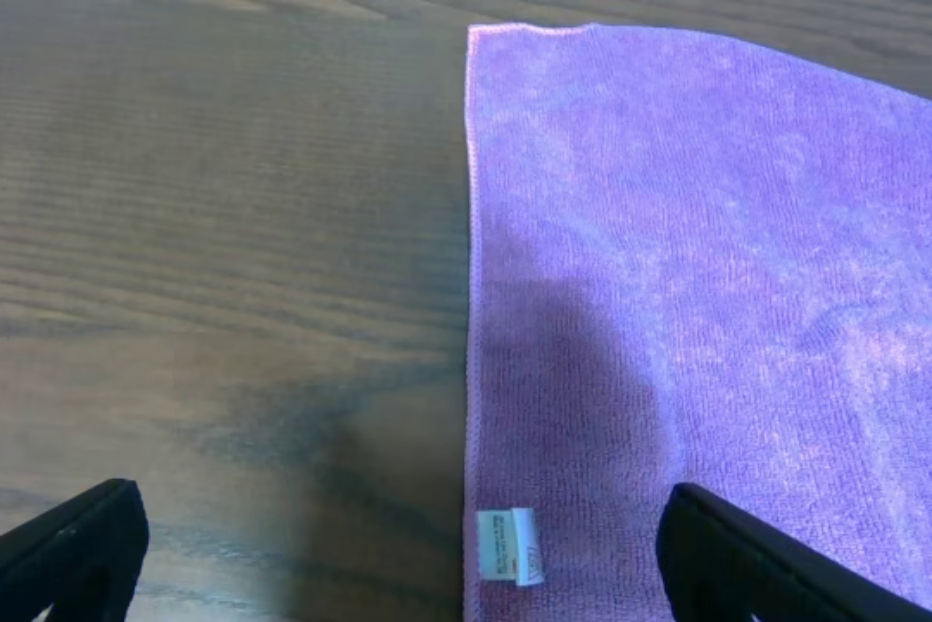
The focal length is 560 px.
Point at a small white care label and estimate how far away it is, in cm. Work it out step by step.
Position in the image: (510, 560)
Opposite edges: (508, 510), (511, 579)
Size in the image = √((511 − 508)² + (579 − 510)²) = 69 px
Physical size ≈ 2.1 cm
Distance from the camera = focal length × physical size / size in the image = 560 × 2.1 / 69 = 17.0 cm
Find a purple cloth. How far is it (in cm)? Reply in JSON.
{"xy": [710, 178], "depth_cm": 24.8}
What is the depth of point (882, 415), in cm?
20.3
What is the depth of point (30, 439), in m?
0.194
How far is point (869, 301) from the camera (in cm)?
22.4
